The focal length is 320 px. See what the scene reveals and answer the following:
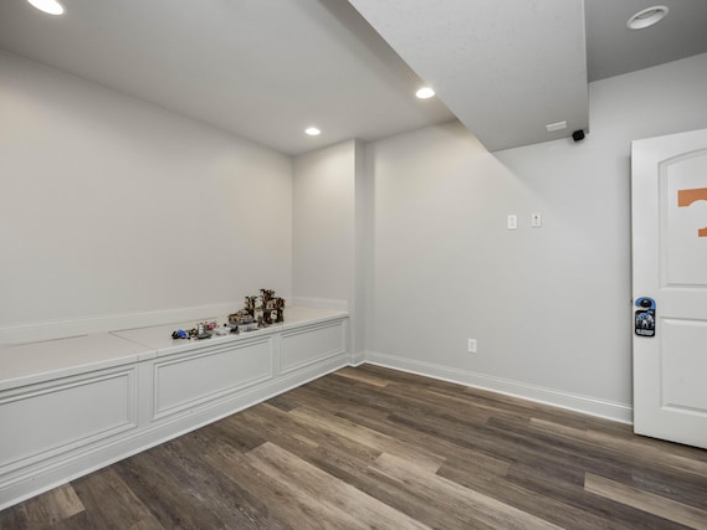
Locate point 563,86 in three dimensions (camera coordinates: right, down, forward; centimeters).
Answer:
(117, -99, 179)

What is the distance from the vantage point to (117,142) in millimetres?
2625

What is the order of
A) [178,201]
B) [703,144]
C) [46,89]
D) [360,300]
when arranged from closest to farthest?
[703,144]
[46,89]
[178,201]
[360,300]

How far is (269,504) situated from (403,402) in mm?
1340

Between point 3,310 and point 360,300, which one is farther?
point 360,300

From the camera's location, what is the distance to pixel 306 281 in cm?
393

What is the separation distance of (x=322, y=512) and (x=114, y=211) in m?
2.60

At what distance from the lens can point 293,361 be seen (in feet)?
9.78

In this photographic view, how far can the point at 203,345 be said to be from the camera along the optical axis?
2251 mm

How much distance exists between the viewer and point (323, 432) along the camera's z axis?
2152 millimetres

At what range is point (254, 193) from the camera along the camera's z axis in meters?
3.63

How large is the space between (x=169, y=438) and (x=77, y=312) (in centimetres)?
119

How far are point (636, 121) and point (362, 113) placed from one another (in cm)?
204

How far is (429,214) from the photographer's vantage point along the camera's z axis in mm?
3207

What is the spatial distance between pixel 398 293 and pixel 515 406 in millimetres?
1442

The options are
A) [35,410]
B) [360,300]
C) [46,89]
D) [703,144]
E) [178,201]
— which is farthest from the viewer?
[360,300]

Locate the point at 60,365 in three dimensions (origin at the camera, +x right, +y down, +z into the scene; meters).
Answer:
(-1.55, 0.53, 1.73)

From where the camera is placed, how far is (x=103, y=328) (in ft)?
8.25

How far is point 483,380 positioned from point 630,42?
8.54ft

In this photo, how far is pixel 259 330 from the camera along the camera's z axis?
2.65 m

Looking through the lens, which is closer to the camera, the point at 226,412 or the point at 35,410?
the point at 35,410

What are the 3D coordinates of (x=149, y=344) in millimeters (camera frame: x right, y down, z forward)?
(-1356, 530, 2172)

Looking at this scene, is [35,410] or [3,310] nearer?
[35,410]
